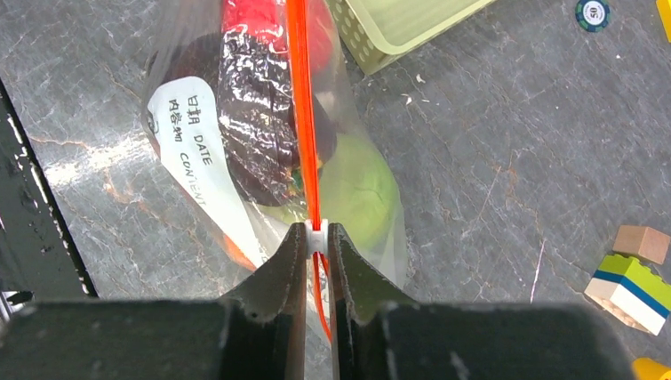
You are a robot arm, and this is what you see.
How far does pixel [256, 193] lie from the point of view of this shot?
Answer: 16.0 cm
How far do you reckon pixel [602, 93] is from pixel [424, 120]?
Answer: 20.8 cm
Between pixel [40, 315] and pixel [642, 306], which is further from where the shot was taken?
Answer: Pixel [642, 306]
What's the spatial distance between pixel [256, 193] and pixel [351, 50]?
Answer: 23.9 cm
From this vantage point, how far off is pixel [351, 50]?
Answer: 35.5 cm
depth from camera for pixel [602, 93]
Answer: 42.1 cm
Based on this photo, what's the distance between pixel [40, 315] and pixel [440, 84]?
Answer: 39.4 cm
